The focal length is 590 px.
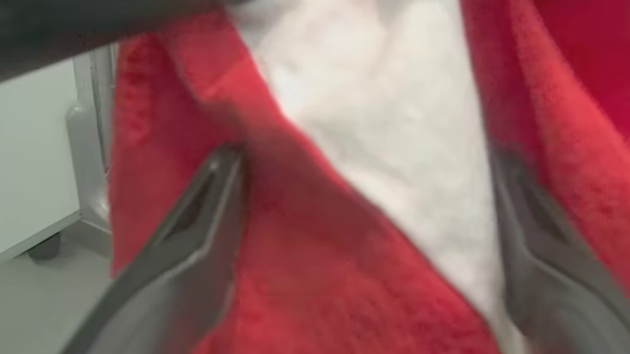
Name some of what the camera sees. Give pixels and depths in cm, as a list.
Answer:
- garment (595, 44): 9.6 cm

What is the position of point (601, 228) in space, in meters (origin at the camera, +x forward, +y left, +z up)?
(0.092, -0.046, -0.008)

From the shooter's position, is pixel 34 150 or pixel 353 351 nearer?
pixel 353 351

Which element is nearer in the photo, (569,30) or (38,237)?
(569,30)

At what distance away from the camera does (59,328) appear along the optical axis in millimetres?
781

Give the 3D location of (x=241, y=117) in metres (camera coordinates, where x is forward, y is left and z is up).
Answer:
(0.098, 0.012, 0.010)

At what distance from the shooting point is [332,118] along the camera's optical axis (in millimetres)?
94

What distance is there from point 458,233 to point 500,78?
1.14 inches

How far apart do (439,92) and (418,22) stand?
1.2cm

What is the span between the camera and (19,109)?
0.722 meters

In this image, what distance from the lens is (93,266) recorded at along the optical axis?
2.901 feet

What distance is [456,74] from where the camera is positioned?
0.094 meters

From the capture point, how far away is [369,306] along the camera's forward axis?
0.315 feet

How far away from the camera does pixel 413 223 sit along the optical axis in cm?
9.3

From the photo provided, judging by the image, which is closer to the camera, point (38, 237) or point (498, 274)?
point (498, 274)

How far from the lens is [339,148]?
95 mm

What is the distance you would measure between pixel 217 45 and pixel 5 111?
706 millimetres
